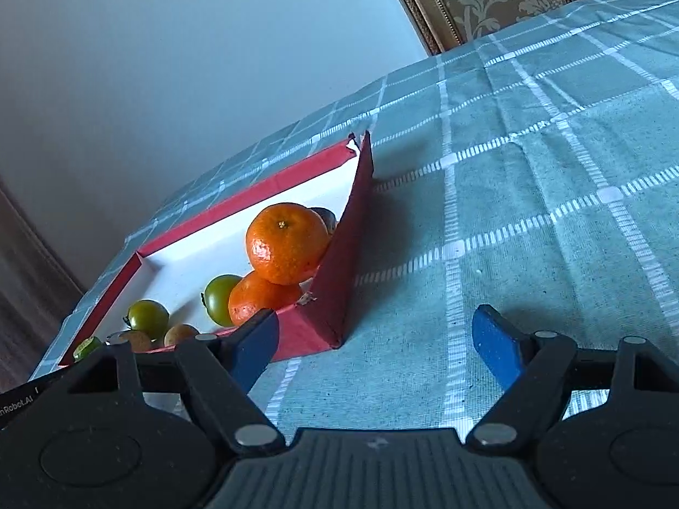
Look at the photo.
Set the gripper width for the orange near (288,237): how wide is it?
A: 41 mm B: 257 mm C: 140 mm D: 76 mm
A: 41 mm
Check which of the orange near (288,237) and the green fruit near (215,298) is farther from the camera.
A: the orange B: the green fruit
B: the green fruit
